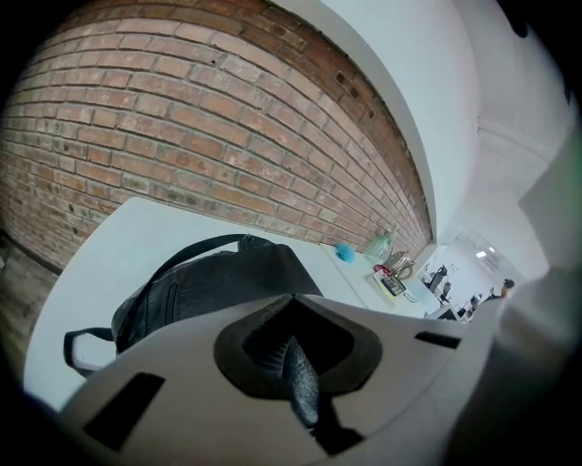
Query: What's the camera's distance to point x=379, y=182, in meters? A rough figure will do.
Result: About 0.63m.
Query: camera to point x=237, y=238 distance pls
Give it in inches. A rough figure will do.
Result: About 16in.
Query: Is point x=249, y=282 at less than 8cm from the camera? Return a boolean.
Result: False
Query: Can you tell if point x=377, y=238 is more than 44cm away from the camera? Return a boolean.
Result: True
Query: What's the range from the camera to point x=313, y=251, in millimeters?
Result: About 617mm.
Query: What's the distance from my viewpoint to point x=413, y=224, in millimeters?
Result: About 1126mm.
